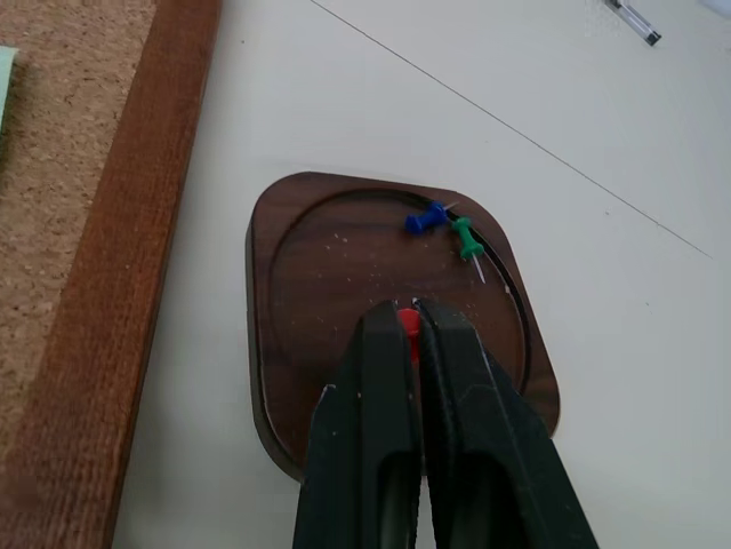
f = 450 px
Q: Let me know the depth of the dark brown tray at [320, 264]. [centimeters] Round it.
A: 13 centimeters or so.
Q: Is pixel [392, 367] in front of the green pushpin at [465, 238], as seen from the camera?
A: yes
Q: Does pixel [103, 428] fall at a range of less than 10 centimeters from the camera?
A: yes
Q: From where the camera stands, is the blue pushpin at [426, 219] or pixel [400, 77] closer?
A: Pretty sure it's the blue pushpin at [426, 219].
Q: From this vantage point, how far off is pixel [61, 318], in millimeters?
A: Its depth is about 89 millimeters.
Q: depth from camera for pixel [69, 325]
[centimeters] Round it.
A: Estimated at 9 centimeters.
